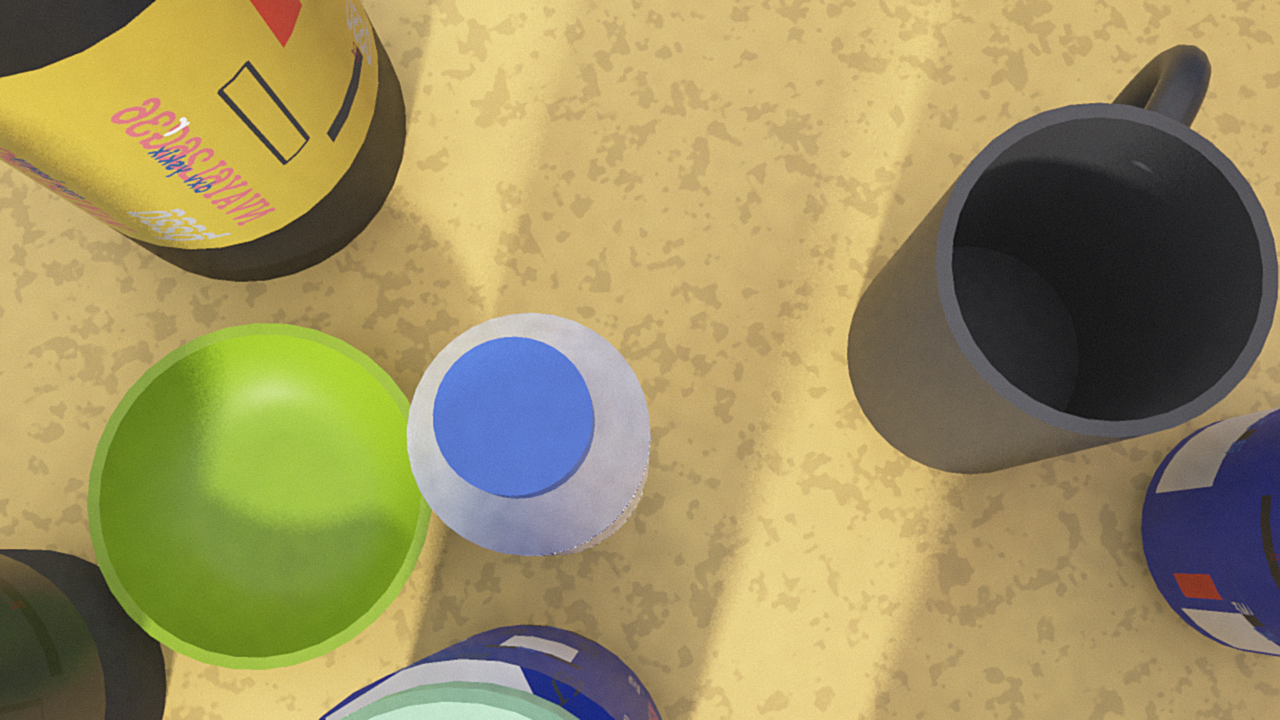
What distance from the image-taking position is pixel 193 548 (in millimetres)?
347

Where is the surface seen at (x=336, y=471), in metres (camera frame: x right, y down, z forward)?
(-0.082, 0.030, 0.352)

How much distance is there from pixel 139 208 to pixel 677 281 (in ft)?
0.47

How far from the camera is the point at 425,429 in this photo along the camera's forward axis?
0.27m

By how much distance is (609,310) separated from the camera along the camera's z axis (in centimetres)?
36.2

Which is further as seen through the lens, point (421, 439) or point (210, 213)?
point (210, 213)

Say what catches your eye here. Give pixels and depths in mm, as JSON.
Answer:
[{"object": "bowl", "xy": [257, 497], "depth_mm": 351}]

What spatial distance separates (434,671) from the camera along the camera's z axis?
0.23 m

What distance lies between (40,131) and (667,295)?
0.17 metres

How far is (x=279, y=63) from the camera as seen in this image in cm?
26.2

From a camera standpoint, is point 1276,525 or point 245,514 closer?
point 1276,525

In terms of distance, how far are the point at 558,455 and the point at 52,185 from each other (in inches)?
4.98

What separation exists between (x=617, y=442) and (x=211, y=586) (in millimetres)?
139

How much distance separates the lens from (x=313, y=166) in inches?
12.12

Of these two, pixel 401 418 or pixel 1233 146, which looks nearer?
pixel 401 418

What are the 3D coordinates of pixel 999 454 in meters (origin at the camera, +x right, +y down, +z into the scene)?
(0.082, 0.022, 0.298)

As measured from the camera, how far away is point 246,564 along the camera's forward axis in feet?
1.14

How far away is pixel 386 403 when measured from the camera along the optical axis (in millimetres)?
340
